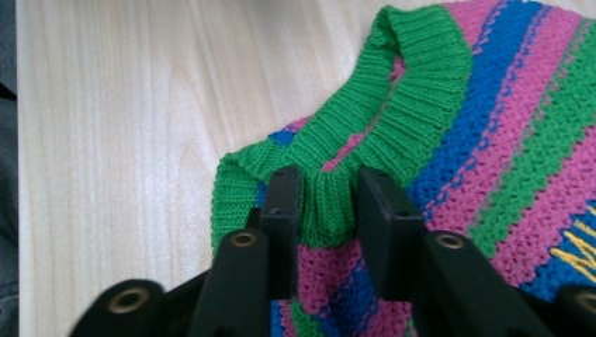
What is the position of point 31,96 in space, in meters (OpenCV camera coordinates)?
(-0.116, -0.031, 0.132)

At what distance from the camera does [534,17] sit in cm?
11.9

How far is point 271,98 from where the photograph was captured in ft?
0.44

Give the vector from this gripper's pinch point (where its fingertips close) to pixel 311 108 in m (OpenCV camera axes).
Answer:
(-0.003, -0.032, 0.019)

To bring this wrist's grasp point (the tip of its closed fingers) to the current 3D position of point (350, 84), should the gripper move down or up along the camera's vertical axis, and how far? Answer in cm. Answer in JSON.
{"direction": "up", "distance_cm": 3.8}

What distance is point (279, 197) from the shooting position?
77 mm

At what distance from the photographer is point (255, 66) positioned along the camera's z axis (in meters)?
0.14

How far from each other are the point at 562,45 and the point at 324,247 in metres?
0.12

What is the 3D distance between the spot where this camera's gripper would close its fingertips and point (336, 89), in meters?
0.05

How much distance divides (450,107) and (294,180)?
0.06m

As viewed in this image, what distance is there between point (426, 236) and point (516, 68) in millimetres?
87

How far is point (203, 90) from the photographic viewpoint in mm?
134

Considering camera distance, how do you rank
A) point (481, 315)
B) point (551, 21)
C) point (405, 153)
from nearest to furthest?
1. point (481, 315)
2. point (405, 153)
3. point (551, 21)

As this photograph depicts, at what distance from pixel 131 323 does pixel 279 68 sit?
11.4cm

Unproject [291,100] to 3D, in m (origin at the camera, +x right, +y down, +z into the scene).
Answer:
(-0.003, -0.030, 0.133)

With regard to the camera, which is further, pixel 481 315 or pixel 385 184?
pixel 385 184

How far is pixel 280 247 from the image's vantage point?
0.07 metres

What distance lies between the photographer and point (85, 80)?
0.14 metres

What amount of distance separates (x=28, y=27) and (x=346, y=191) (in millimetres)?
165

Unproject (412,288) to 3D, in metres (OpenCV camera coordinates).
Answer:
(0.026, 0.028, 0.070)

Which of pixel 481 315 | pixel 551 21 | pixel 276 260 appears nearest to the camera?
pixel 481 315

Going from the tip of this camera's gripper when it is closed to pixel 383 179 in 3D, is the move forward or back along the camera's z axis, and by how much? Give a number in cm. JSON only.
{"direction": "back", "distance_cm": 2.9}

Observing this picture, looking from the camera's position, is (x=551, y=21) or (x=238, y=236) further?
(x=551, y=21)

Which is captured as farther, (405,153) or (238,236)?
(405,153)

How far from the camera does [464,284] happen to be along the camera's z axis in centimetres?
5.2

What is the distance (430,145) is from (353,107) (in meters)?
0.03

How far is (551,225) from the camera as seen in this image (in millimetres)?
96
